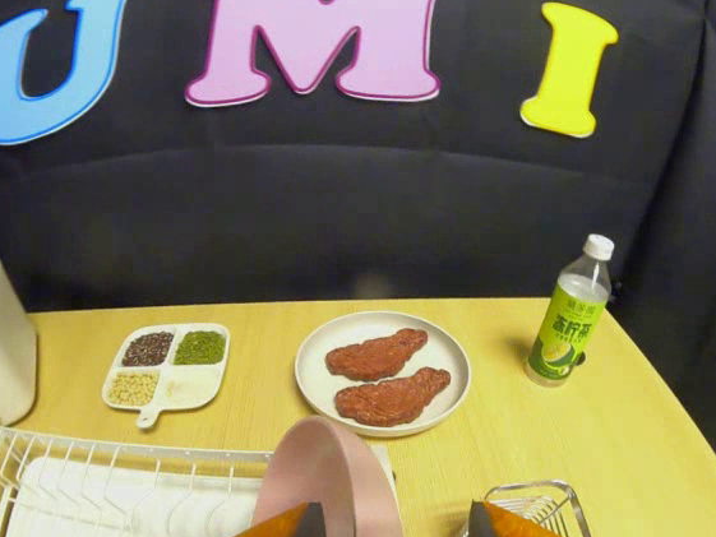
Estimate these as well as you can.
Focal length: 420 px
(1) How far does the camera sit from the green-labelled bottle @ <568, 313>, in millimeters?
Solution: 404 millimeters.
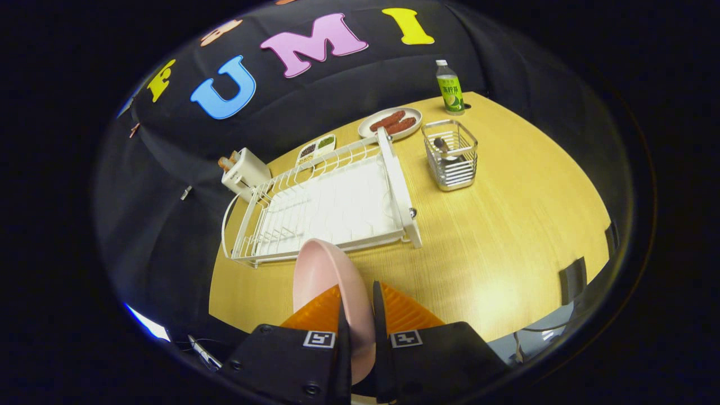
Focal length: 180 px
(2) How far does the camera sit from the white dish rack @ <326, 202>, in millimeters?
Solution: 422 millimeters.
